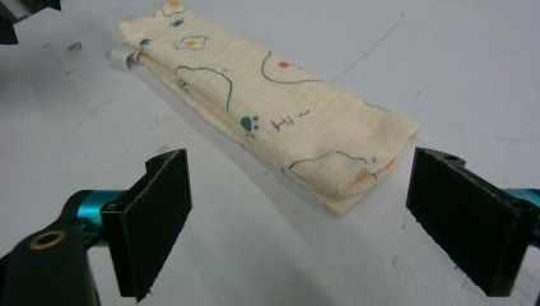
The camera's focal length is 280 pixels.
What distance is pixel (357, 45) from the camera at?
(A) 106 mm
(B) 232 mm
(B)
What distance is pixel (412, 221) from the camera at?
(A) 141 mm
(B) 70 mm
(A)
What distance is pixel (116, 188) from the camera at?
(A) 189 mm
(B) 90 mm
(A)
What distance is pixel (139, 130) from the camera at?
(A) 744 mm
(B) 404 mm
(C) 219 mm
(C)
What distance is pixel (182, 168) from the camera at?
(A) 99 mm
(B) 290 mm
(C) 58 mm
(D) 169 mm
(A)
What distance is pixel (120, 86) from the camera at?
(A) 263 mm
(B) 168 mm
(A)
